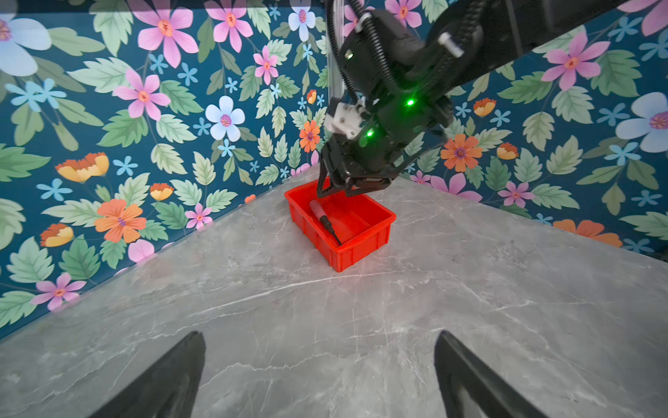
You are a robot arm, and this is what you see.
**Question:** Going 60 cm along the direction the fingers point: short of the screwdriver still?
**Answer:** nope

**Question:** Looking at the image, how far left or right of the fingertips is the screwdriver (centimeters)? Digits only. Count left as positive.
**Answer:** +0.9

